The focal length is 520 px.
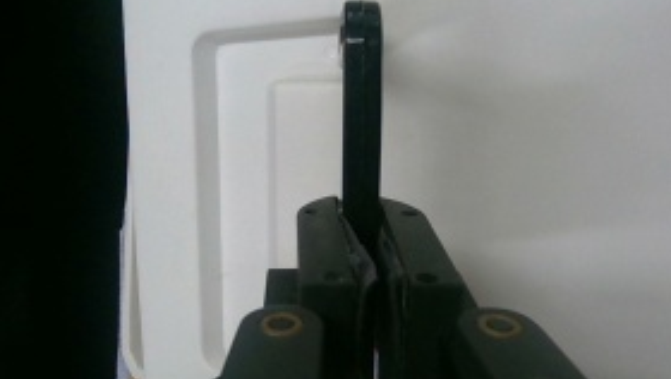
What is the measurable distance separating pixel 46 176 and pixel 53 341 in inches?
13.82

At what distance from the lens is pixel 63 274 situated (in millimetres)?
1072

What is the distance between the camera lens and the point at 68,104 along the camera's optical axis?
40.51 inches

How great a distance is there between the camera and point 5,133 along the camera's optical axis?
0.967 meters

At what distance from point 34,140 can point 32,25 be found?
0.218 m

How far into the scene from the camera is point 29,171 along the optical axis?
1.007 metres

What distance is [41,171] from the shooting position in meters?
1.021

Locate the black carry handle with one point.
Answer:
(358, 104)

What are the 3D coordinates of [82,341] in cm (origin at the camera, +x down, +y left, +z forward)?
(33.3, 55.2, 109.7)

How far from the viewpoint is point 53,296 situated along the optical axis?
1062 millimetres

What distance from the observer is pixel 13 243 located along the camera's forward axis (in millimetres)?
1005

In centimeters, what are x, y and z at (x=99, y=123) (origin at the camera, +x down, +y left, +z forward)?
(-13.8, 49.5, 107.3)

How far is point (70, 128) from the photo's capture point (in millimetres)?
1039
